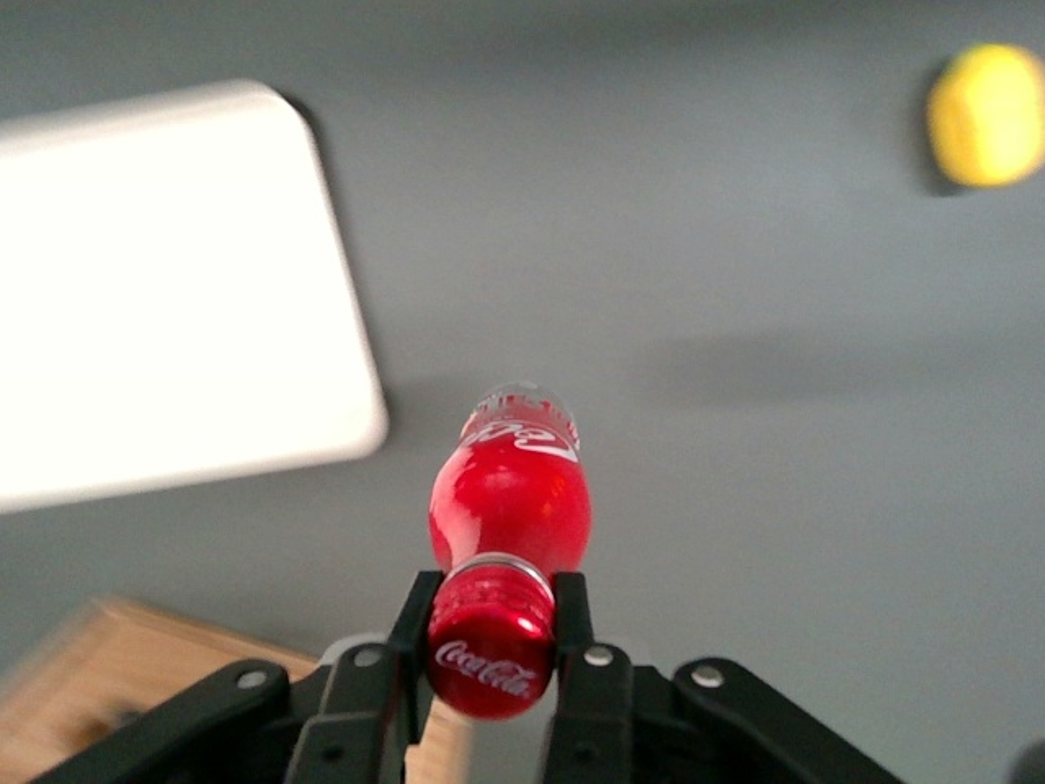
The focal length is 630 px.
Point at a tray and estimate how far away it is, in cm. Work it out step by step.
Location: (247, 327)
Edge pixels: (137, 100), (197, 483)
Apparent span = √((197 - 137)² + (483 - 100)²) = 388 px
True span ≈ 28.1 cm
Depth = focal length × true span / apparent span = 630 × 28.1 / 388 = 45.6 cm
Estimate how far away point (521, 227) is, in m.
0.439
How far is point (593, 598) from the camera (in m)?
0.541
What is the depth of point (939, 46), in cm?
40.1
